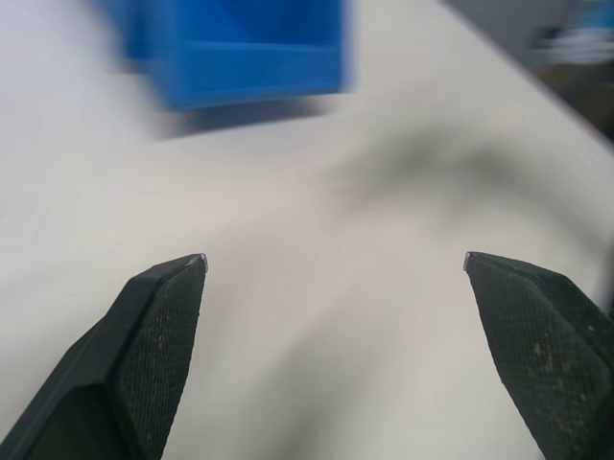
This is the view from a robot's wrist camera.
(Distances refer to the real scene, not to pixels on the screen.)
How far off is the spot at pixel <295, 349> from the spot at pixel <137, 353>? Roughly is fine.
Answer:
11 centimetres.
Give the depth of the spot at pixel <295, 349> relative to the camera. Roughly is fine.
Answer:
16 centimetres.
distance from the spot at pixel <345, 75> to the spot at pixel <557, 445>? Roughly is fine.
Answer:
25 centimetres.
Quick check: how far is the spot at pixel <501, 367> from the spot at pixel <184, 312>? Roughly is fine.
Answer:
7 centimetres.
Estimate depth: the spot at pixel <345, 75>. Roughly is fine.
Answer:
27 centimetres.
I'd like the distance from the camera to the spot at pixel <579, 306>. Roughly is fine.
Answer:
7 centimetres.
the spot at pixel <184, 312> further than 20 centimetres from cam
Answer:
Nope.
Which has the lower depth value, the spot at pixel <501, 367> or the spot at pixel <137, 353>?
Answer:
The spot at pixel <137, 353>.
